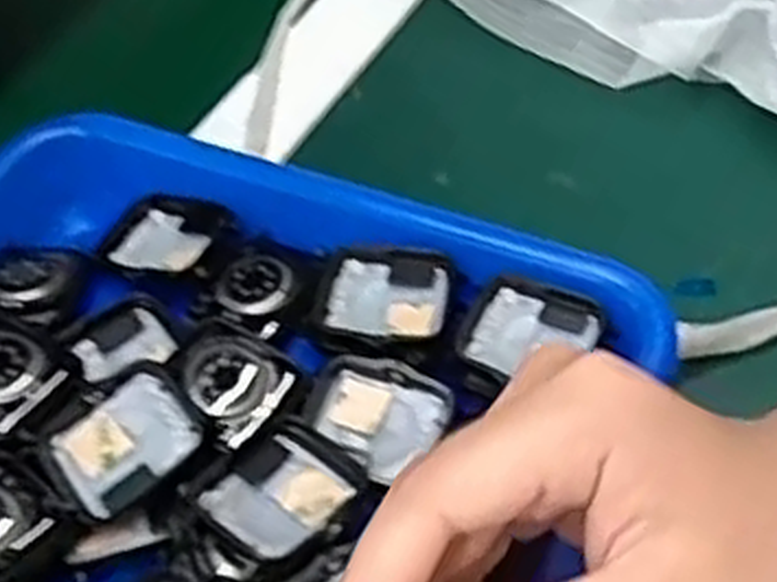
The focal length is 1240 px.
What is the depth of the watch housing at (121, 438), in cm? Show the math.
Edges: (58, 495), (186, 402)
True span ~ 4.6 cm
Apparent span = sqrt((186 - 58)**2 + (495 - 402)**2) = 158 px
Distance from the camera = focal length * true span / apparent span = 1240 * 4.6 / 158 = 36.1 cm
